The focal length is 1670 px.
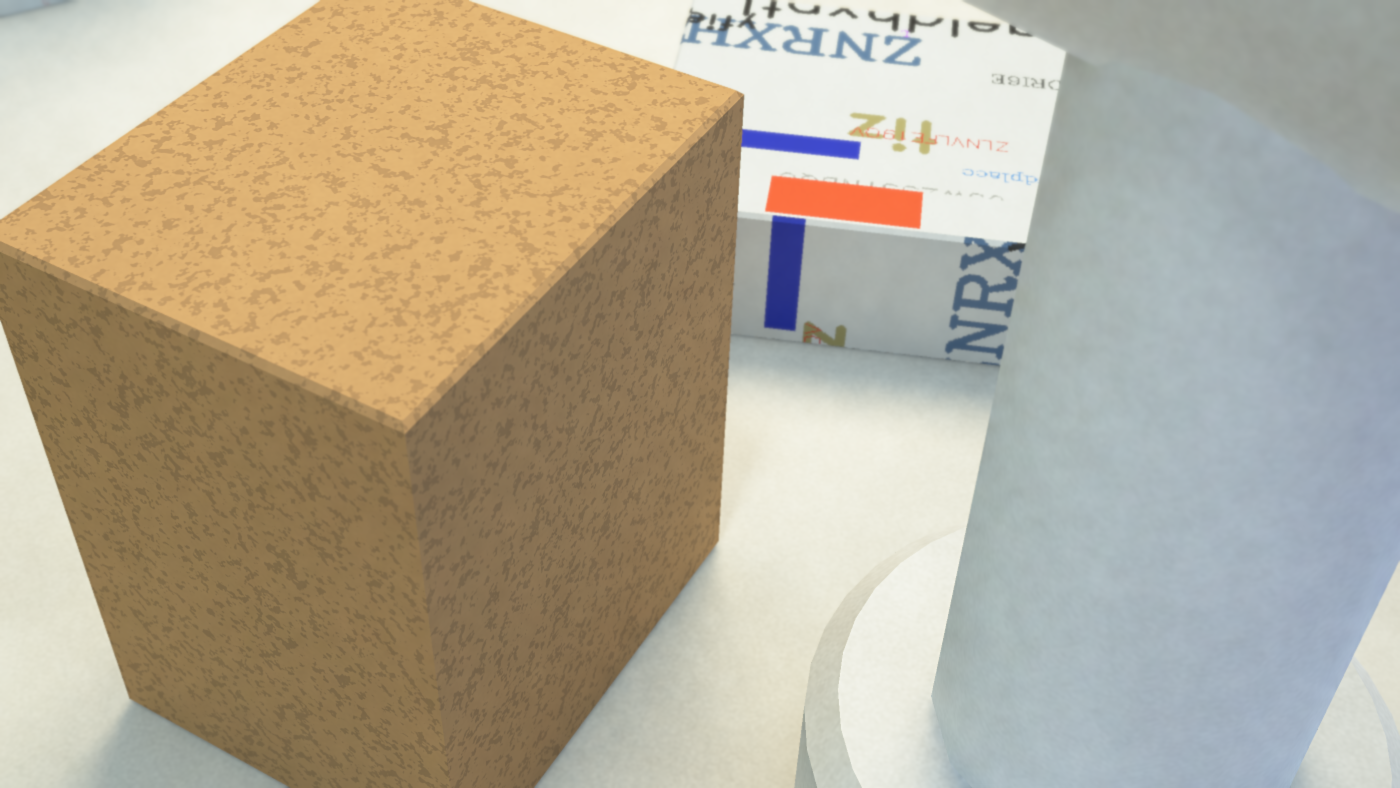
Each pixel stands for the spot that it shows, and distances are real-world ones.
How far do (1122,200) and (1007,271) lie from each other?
0.154 m

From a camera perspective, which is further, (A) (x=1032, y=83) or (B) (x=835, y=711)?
(A) (x=1032, y=83)

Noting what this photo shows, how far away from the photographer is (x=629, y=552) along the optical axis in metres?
0.240

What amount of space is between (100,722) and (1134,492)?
0.535 feet

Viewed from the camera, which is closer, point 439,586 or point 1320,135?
point 1320,135

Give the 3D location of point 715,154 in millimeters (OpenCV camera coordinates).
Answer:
(2, -31, 215)

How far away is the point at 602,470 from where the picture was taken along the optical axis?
0.720ft

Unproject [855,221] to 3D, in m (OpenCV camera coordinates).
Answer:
(0.027, -0.030, 0.294)

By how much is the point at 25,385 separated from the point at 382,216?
51 millimetres

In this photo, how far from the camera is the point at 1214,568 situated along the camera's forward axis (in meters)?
0.159

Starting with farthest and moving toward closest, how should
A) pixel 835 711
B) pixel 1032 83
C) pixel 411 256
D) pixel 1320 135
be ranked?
pixel 1032 83 > pixel 835 711 > pixel 411 256 > pixel 1320 135

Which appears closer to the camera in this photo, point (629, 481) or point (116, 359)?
point (116, 359)

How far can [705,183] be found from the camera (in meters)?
0.215

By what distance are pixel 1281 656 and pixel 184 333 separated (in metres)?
0.119

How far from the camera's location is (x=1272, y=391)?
14.3 cm

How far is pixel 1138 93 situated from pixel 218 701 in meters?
0.157

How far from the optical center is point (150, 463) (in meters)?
0.201

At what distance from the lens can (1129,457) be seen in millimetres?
155

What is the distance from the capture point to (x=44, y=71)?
37.2 centimetres

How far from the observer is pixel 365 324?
0.590 ft

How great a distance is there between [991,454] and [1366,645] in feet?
0.391

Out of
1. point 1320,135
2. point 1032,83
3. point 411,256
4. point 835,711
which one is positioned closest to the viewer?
point 1320,135

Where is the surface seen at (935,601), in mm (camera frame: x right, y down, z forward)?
(32, 28, 224)
